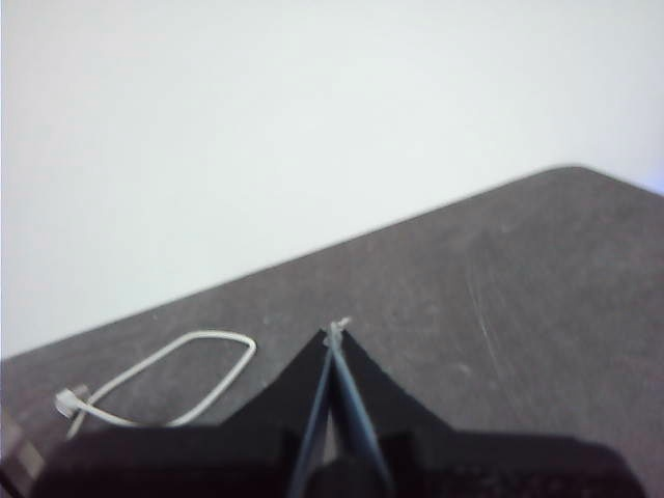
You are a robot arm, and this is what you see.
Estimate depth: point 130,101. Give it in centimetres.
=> about 69.2 cm
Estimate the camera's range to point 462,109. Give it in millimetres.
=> about 751 mm
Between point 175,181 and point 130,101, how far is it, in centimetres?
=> about 13.2 cm
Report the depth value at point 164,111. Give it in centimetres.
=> about 70.3 cm
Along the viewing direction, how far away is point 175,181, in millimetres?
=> about 748 mm
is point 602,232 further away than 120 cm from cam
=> no
